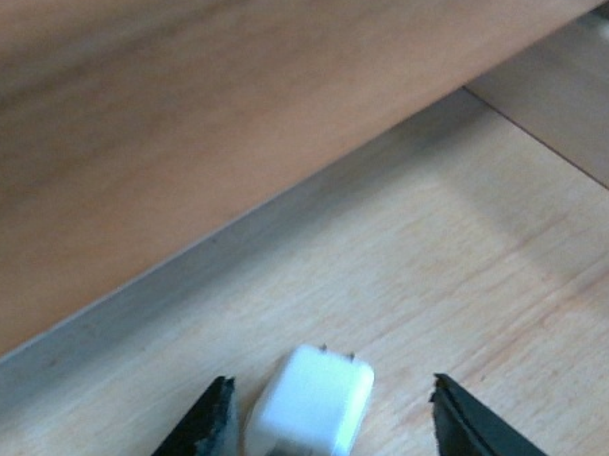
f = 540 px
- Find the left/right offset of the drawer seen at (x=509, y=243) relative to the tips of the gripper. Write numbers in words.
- four inches right
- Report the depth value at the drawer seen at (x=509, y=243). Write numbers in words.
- eleven inches
